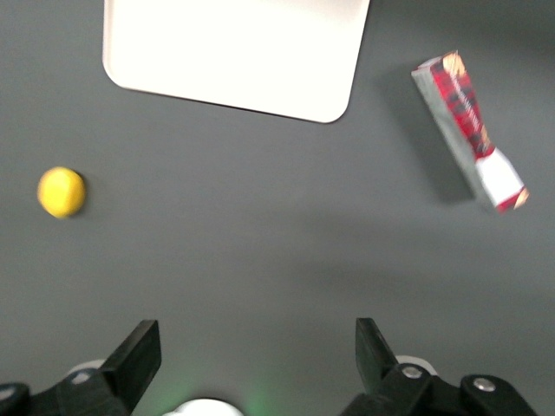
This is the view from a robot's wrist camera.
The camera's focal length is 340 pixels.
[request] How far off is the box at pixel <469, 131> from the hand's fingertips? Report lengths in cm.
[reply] About 44.5 centimetres from the box at pixel <469, 131>.
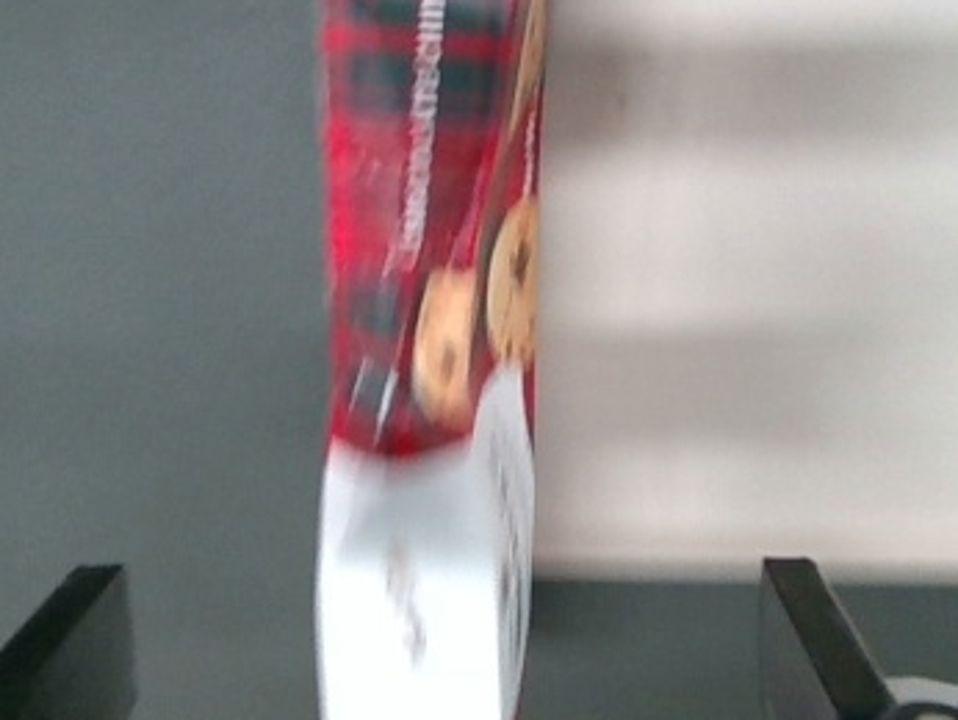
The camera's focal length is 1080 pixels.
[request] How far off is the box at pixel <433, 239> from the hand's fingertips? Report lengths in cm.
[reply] About 5.7 centimetres from the box at pixel <433, 239>.
